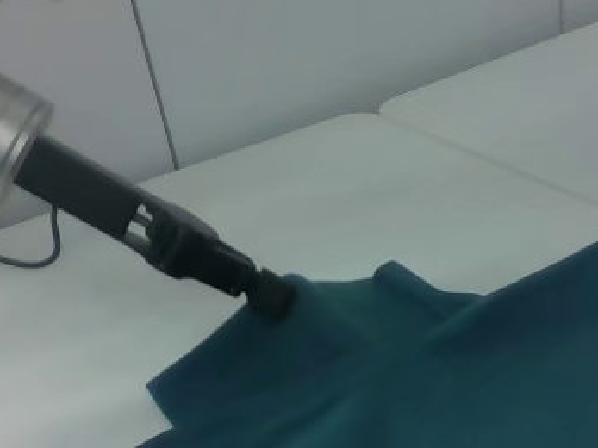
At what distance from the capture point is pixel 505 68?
0.918 m

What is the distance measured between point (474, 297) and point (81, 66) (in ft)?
1.259

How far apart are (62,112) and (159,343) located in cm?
28.0

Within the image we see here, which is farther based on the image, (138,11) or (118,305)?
(138,11)

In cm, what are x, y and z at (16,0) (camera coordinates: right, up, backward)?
(-20.1, 15.8, -76.4)

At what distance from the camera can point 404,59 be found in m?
0.922

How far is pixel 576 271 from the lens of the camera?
56.1 centimetres

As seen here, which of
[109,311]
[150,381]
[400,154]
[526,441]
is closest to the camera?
[526,441]

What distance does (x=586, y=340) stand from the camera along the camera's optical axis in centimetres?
50.4

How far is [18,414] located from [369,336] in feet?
0.626

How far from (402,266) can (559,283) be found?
0.312 ft

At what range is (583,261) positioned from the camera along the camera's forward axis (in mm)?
569

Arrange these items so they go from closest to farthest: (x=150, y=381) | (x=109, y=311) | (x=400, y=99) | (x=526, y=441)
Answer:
(x=526, y=441)
(x=150, y=381)
(x=109, y=311)
(x=400, y=99)

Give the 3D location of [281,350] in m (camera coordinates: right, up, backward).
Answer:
(-0.009, -0.067, -0.546)

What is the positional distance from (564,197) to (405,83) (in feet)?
0.981

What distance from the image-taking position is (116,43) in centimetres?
80.6

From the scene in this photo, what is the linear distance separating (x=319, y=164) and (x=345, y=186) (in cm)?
5.5

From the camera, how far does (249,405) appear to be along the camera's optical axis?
1.662 feet

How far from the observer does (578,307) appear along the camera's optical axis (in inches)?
20.96

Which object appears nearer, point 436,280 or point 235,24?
point 436,280

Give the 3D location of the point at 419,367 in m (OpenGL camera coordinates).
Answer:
(0.059, -0.070, -0.504)

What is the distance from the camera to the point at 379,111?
0.883 metres
